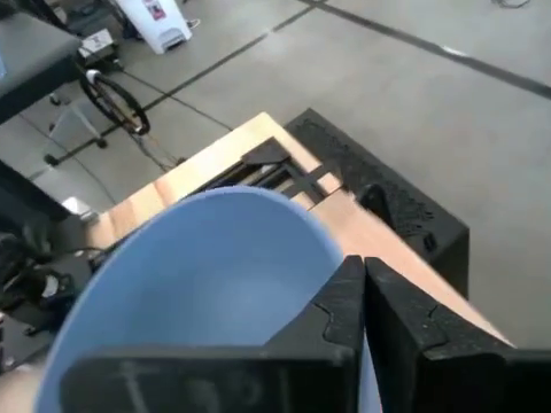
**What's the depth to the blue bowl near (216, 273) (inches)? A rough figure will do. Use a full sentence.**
Along the camera's viewing axis, the blue bowl is 8 inches out.

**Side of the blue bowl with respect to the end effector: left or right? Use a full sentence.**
The blue bowl lies to the gripper's left.

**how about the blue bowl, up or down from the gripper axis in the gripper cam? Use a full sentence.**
The gripper, to aim squarely at the blue bowl, must move in the image down.

